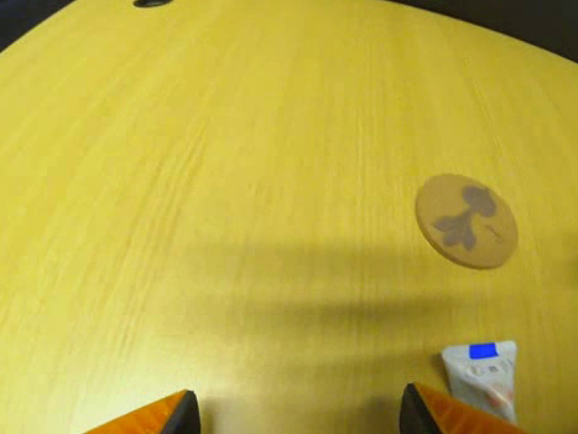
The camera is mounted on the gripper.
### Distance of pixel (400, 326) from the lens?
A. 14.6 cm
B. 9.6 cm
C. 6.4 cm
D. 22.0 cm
D

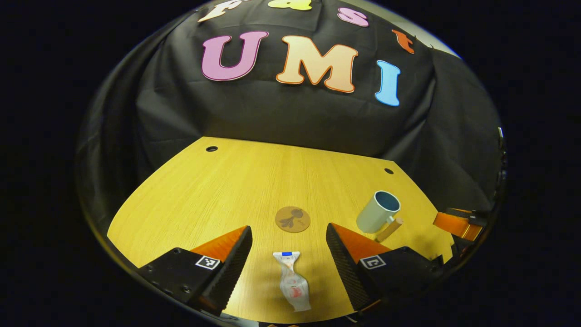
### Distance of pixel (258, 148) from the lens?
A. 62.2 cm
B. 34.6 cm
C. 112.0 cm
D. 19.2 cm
A

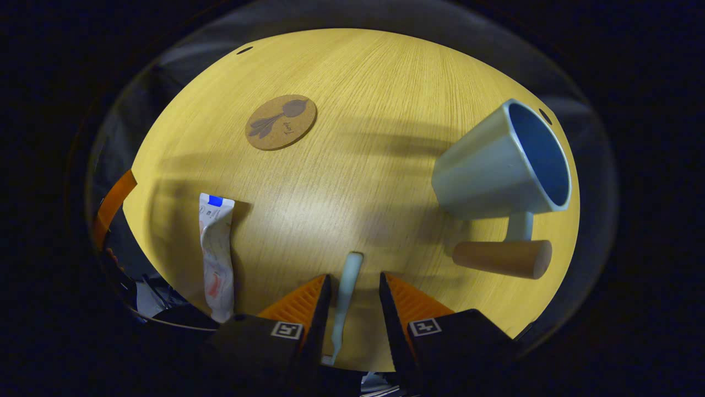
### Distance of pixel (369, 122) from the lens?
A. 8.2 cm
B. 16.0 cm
B

